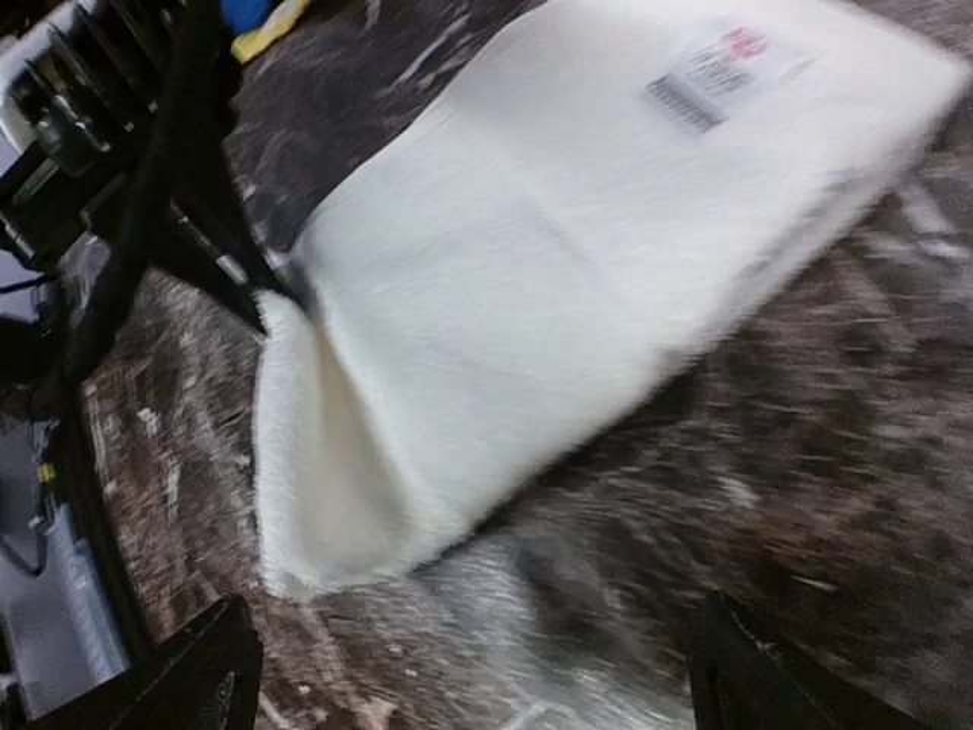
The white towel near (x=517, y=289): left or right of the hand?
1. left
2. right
2
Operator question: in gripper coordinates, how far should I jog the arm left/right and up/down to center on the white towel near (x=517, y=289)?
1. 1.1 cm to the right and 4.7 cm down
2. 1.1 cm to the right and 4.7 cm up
2
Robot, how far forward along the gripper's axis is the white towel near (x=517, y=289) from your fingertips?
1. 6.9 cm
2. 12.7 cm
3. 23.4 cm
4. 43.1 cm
1
